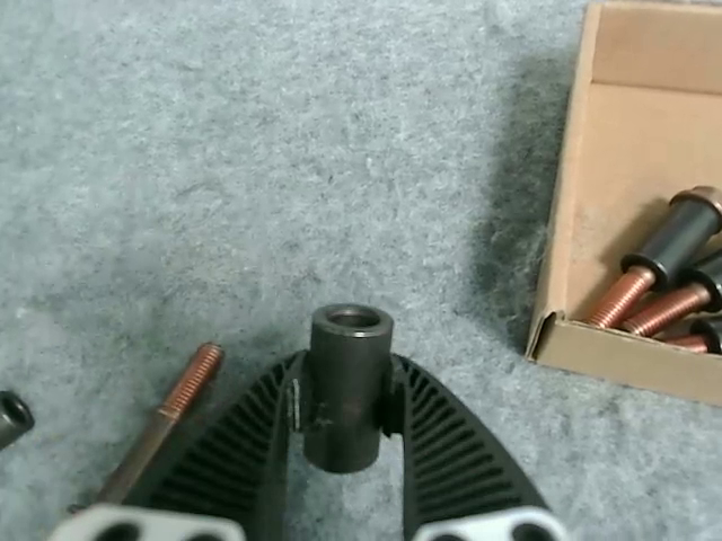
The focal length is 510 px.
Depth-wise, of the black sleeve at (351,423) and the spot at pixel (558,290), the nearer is the black sleeve at (351,423).
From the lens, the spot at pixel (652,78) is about 23 centimeters away.
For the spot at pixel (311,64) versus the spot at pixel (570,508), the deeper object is the spot at pixel (311,64).
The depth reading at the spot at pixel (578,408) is 16 centimeters.
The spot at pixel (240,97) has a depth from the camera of 26 centimeters.
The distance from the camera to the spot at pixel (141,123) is 25 centimeters.
